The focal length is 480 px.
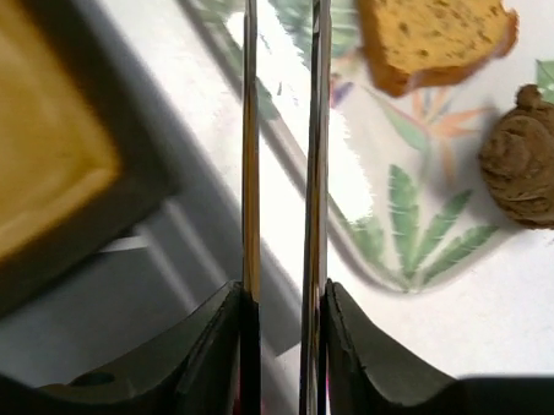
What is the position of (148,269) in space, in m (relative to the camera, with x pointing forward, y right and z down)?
(0.265, -0.070, 0.034)

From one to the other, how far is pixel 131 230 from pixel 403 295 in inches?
6.40

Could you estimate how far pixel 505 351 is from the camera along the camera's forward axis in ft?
0.97

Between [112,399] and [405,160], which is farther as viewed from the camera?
[405,160]

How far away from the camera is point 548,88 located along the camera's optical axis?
29.4cm

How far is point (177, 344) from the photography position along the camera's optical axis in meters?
0.09

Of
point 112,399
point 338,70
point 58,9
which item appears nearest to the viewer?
point 112,399

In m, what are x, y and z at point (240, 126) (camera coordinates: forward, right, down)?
(0.277, -0.020, -0.045)

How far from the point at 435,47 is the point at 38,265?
23.5cm

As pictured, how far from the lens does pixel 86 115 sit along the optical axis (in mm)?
251

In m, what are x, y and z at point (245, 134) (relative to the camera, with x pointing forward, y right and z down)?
(0.273, -0.017, -0.041)

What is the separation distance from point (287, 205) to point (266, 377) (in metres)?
0.10

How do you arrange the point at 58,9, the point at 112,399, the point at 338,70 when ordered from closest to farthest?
the point at 112,399
the point at 58,9
the point at 338,70

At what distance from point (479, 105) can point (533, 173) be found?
0.255ft

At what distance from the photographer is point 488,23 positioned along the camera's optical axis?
0.860 feet

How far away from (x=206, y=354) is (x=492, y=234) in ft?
0.79

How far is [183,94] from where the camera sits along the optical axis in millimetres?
274

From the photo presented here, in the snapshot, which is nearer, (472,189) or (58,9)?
(58,9)

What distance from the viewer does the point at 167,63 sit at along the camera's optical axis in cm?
27.3

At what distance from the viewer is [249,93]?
27.3 cm

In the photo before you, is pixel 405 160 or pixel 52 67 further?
pixel 405 160

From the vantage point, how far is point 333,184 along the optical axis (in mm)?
278

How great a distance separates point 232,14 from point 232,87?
39 millimetres
